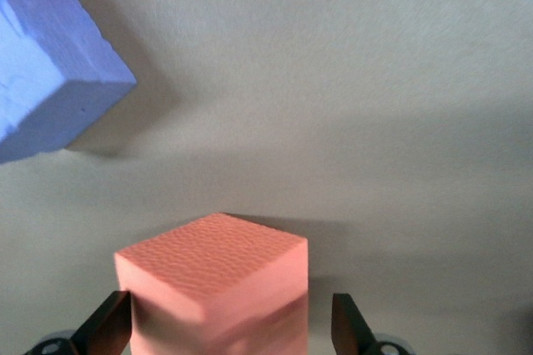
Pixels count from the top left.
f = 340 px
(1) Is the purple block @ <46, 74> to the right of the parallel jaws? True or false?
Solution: False.
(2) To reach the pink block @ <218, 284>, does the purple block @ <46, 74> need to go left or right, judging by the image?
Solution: Right.
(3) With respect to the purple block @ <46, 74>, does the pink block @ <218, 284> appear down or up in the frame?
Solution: Down.
